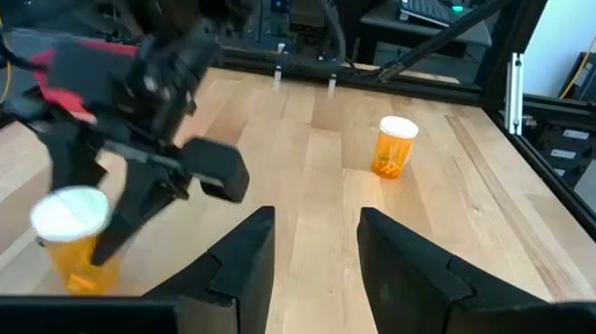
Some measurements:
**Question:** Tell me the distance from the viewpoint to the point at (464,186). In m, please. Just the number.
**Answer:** 0.488

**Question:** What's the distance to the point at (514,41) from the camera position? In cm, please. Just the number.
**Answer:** 67.9

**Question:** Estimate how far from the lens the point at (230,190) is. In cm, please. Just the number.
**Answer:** 26.0

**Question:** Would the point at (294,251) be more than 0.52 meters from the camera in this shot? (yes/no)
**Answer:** no

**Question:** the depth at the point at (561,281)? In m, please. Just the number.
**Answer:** 0.364

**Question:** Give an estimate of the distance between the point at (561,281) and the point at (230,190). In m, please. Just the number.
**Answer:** 0.329

